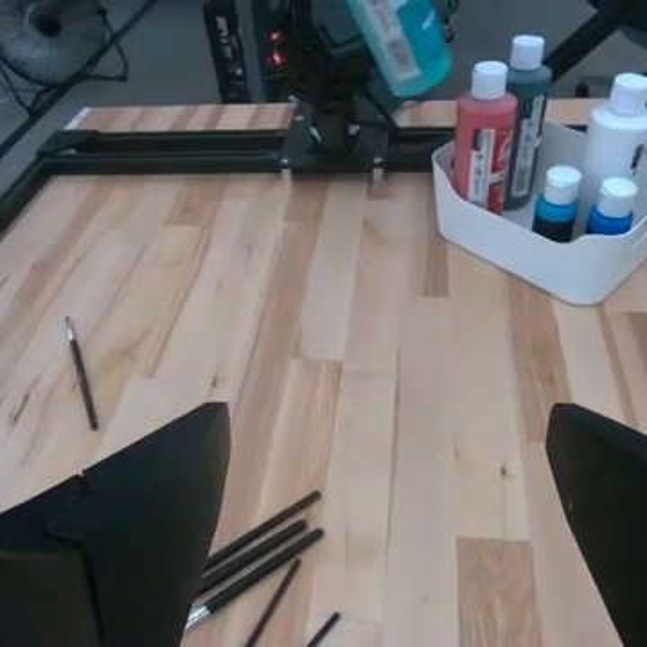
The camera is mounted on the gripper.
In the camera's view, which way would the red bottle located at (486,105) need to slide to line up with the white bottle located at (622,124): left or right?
right
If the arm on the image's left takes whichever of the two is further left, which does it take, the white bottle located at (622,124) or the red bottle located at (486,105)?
the red bottle
